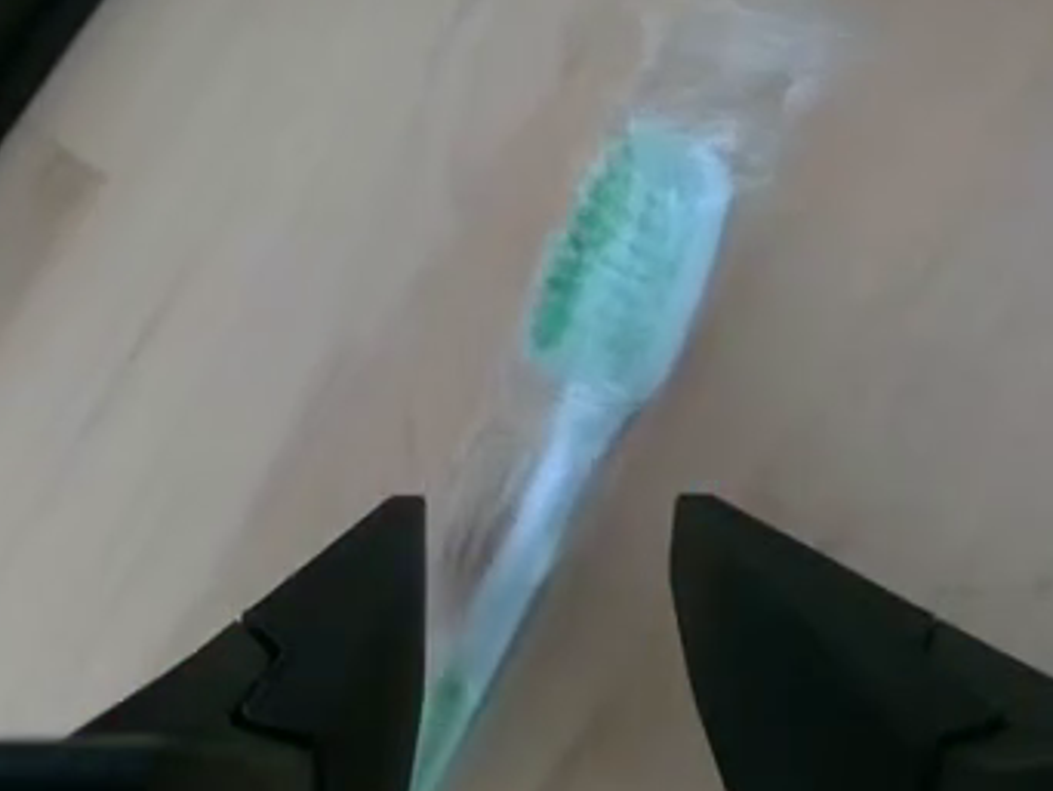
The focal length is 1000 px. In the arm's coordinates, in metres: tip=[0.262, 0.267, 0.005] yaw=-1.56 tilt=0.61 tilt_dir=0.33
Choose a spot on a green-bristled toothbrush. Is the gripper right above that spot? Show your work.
Green-bristled toothbrush: pixel (605, 315)
Where the gripper would land: (554, 532)
Error right in the image ≈ 0.007 m
Error up in the image ≈ 0.025 m
Image right, in the arm's axes = (cos(yaw), sin(yaw)) = (cos(-1.56), sin(-1.56)) = (0.011, -1.000)
Image up, in the arm's axes = (-sin(yaw), cos(yaw)) = (1.000, 0.011)
Move = error right * image right + error up * image up = 0.007 * (0.011, -1.000) + 0.025 * (1.000, 0.011) = (0.025, -0.007) m
Goal = tip + move = (0.262, 0.267) + (0.025, -0.007) = (0.287, 0.260) m
Length of the move = sqrt(0.025^2 + (-0.007)^2) = 0.026 m
Lined up (within 0.02 m)? 0.026 >= 0.02, so no
